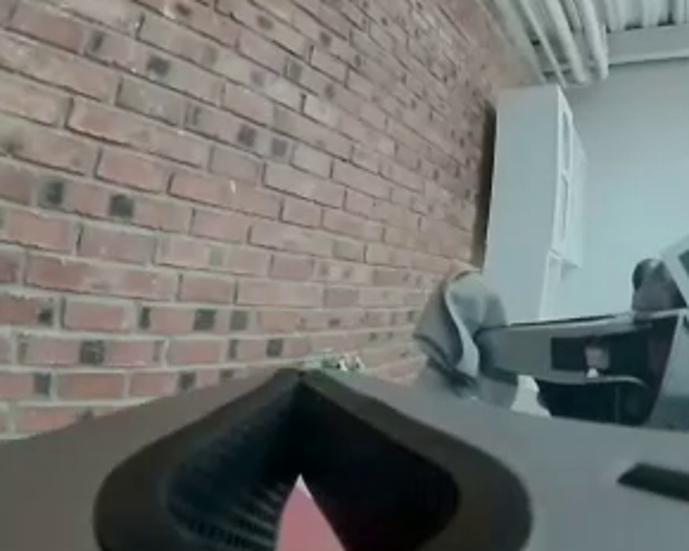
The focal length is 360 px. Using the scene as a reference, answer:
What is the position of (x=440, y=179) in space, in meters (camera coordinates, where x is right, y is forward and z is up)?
(0.343, 1.217, 0.328)

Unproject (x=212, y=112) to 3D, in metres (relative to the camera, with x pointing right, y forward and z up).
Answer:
(-0.231, 0.557, 0.283)

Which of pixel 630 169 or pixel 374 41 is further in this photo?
pixel 630 169

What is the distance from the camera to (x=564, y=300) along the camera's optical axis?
222.7cm

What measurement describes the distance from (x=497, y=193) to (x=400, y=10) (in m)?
0.824

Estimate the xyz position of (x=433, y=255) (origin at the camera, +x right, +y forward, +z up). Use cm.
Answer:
(30.9, 124.5, 6.5)

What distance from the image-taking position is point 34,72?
1.086 feet

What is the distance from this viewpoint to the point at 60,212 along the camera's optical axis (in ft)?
1.356

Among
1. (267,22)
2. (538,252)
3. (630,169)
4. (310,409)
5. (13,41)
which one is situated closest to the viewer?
(310,409)

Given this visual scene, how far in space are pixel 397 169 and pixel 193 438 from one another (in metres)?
1.013

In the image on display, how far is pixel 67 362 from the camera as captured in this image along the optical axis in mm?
461

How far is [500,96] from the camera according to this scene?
141.2 cm

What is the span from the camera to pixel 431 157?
1.147 m

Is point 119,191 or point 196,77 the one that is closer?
point 119,191

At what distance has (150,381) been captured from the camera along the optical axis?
22.59 inches

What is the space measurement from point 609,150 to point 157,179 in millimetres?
2756

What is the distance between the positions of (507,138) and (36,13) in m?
1.583

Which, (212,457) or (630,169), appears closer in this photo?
(212,457)

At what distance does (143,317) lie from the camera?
54.4cm

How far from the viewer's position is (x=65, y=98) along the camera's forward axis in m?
0.375

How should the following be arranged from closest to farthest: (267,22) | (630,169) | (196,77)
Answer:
(196,77)
(267,22)
(630,169)

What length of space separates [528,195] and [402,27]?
0.812 m

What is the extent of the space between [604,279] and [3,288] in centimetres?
273.7
